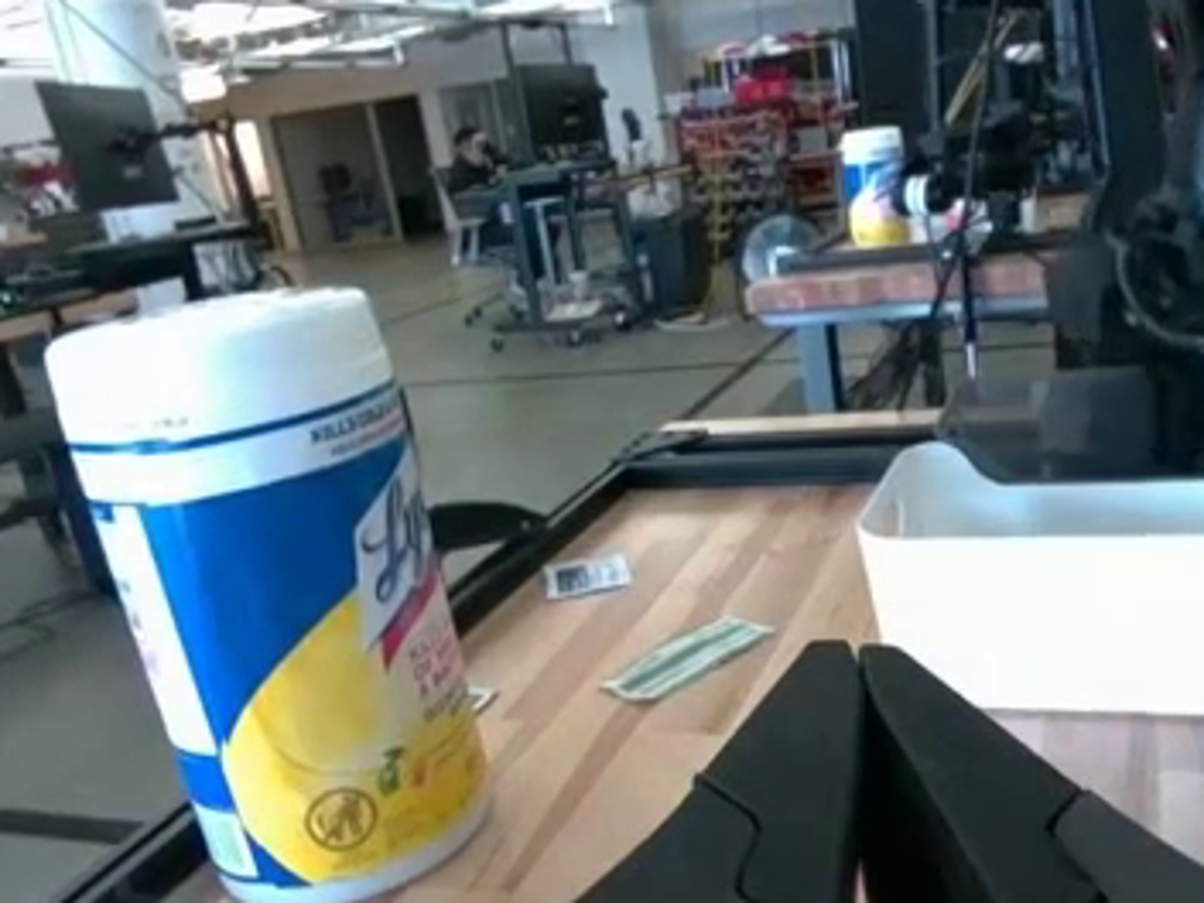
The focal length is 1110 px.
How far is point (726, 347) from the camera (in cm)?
443.7
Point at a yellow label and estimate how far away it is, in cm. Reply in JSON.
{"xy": [354, 750], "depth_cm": 38.0}
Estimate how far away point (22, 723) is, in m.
2.50
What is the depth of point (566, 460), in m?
3.24
